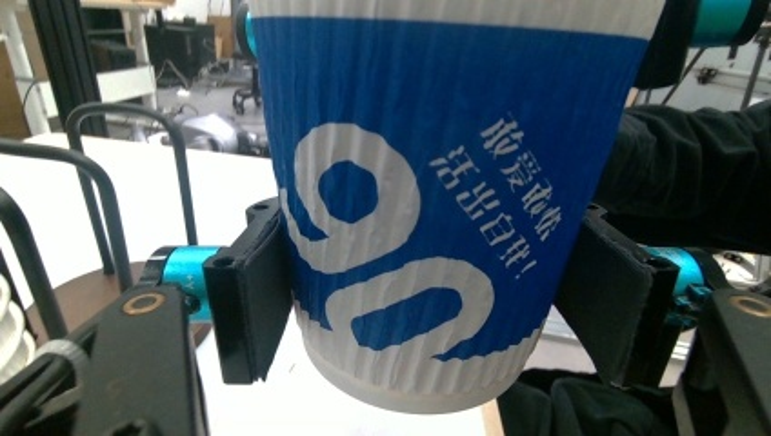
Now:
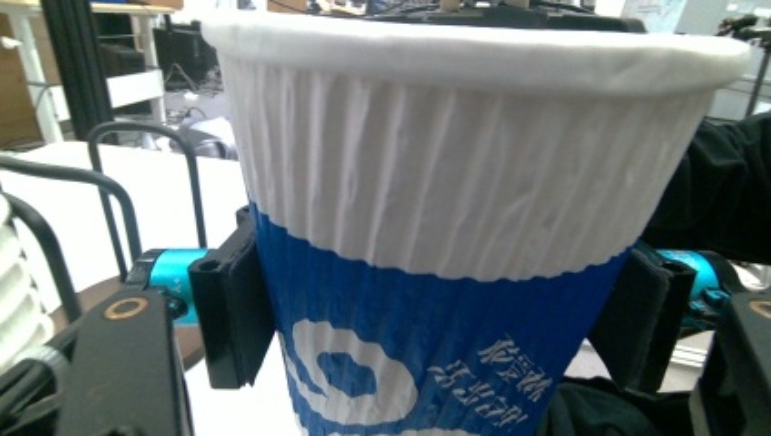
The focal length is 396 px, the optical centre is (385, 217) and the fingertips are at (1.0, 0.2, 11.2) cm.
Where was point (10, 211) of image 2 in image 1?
out of view
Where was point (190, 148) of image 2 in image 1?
[178, 133]
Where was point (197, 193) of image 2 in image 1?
[185, 182]
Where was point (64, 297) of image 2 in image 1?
[37, 292]
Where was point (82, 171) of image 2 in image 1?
[58, 149]
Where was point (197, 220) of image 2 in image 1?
[185, 214]
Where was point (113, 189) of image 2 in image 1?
[94, 172]
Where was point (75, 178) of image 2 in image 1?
[49, 157]
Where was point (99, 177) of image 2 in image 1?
[77, 156]
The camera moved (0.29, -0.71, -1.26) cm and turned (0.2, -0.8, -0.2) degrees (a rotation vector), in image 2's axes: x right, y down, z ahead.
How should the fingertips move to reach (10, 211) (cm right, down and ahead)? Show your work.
Match in image 1: out of view, so can't triangulate
Depth ≈ 14.3 cm
Right of the camera ≈ -13.7 cm
Down from the camera ≈ -0.2 cm
From the fingertips = (right, down, depth) - fingertips = (-13.7, -0.2, 14.3) - (1.0, 0.2, 11.2) = (-14.7, -0.4, 3.1) cm
Between the fingers? no
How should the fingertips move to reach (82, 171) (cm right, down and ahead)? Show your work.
Match in image 1: (58, 149)
Lens distortion: small
Without the rotation = (58, 149) rotated by (-0.2, 0.8, 0.2) degrees = (68, 150)
Shift in y = 150 - 171 = -21 px
Pixels from centre = 150 - 217 = -67 px
Depth = (focal length * move down - pixels from centre * move ahead) / shift = (396 * (-0.71) - (-67) * (-1.26)) / (-21) = (-281.16 - 84.42) / (-21) = -365.58 / (-21) = 17.4 cm
Right of the camera ≈ -13.5 cm
Down from the camera ≈ -2.1 cm
From the fingertips = (right, down, depth) - fingertips = (-13.5, -2.1, 17.4) - (1.0, 0.2, 11.2) = (-14.5, -2.3, 6.2) cm
Between the fingers? no
